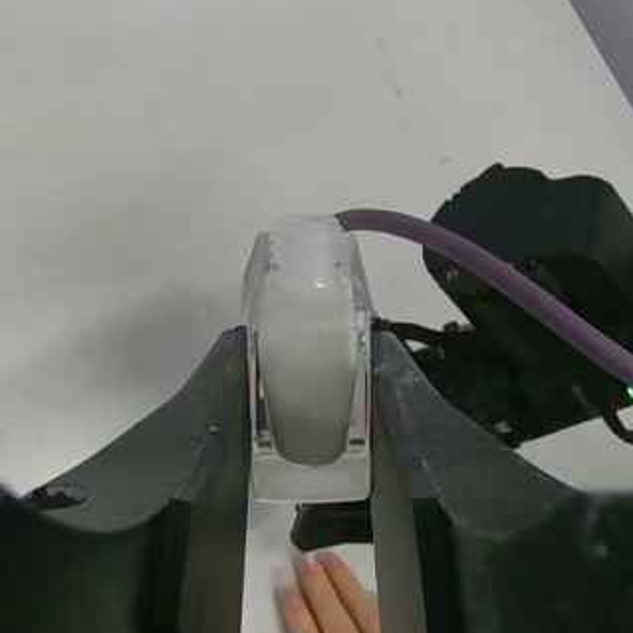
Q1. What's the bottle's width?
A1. 2.0 cm

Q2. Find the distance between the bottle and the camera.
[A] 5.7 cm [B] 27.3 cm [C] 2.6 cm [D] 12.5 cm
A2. [D]

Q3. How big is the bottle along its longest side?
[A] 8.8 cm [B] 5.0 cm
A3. [B]

